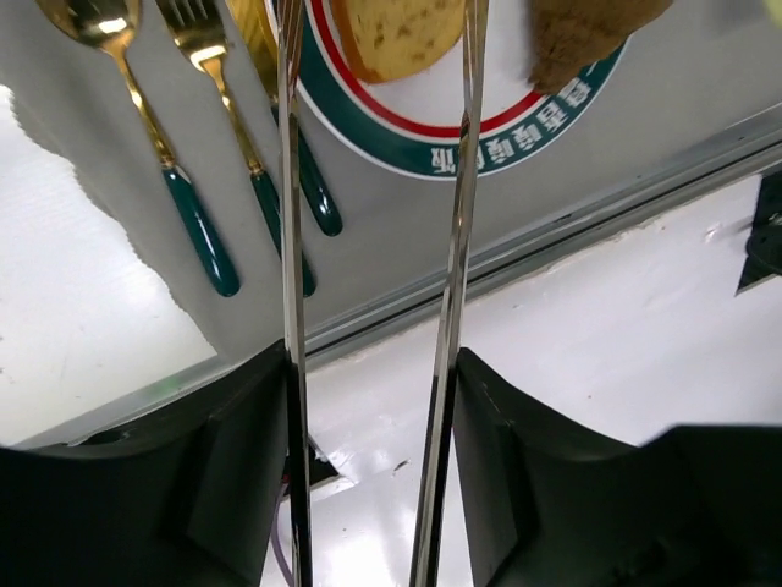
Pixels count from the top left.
Moving straight along its axis, the tool tip reaches the level of the bread at (392, 39) after 6 inches.
From the end effector fingertips to the plate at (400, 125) it is 6 inches.
